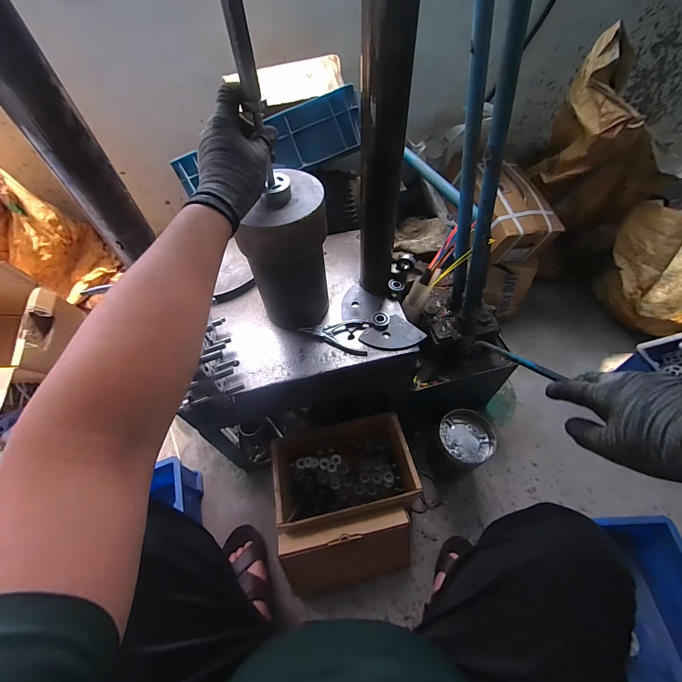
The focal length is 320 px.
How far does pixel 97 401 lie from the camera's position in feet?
0.707

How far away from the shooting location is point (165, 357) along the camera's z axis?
0.846 feet

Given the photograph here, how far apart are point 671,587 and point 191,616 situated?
3.110 ft

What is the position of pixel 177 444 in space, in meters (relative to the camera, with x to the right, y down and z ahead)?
(-0.502, 0.317, 1.000)

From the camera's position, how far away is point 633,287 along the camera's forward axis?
1011mm

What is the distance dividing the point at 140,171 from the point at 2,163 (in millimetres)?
332

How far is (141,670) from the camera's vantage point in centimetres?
37.8

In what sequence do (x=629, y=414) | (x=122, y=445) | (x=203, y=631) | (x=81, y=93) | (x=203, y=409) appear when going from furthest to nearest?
(x=81, y=93) > (x=203, y=409) > (x=203, y=631) > (x=629, y=414) > (x=122, y=445)

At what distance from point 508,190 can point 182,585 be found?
1.219m

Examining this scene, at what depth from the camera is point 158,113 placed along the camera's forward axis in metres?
0.911

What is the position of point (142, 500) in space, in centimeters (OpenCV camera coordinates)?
(-14.7, 11.8, 24.2)

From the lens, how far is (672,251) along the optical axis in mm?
899

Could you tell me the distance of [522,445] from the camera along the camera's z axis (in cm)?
95.6

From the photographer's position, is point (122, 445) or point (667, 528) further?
point (667, 528)

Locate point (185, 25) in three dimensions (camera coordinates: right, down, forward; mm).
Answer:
(-378, -764, 773)

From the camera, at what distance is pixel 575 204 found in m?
1.038

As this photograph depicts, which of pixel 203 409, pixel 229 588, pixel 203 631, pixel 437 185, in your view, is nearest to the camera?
pixel 203 631

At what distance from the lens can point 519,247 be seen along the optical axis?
3.457ft

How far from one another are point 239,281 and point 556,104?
4.149ft

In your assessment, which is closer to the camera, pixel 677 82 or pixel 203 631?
pixel 203 631

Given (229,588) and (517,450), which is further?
(517,450)

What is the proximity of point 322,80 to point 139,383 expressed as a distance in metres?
0.772

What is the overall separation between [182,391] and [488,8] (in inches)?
23.98
